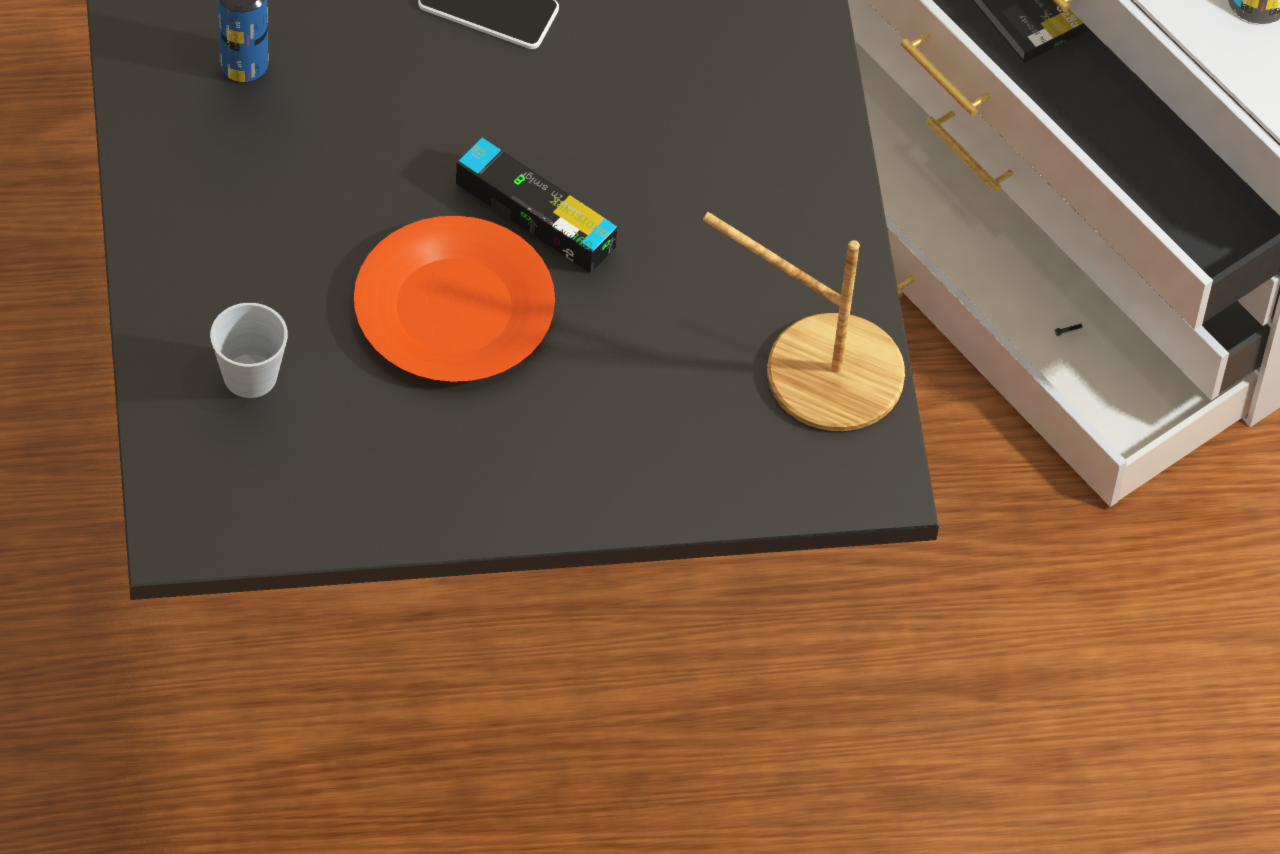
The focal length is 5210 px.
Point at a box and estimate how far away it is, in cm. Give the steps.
Pixel: (536, 205)
Edges: (463, 156), (609, 253)
Apparent span = sqrt((609 - 463)**2 + (253 - 156)**2) = 175 px
Physical span ~ 19.4 cm
Depth = focal length * physical span / apparent span = 5210 * 19.4 / 175 = 577.6 cm
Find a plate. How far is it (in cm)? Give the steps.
Pixel: (454, 298)
Edges: (354, 298), (554, 298)
Apparent span = 554 - 354 = 200 px
Physical span ~ 21.2 cm
Depth = focal length * physical span / apparent span = 5210 * 21.2 / 200 = 552.3 cm
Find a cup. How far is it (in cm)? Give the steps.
Pixel: (249, 347)
Edges: (249, 303), (249, 397)
Apparent span = 397 - 303 = 94 px
Physical span ~ 9.8 cm
Depth = focal length * physical span / apparent span = 5210 * 9.8 / 94 = 543.2 cm
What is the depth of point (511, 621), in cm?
625.5
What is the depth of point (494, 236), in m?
5.588
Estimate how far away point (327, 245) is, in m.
5.590
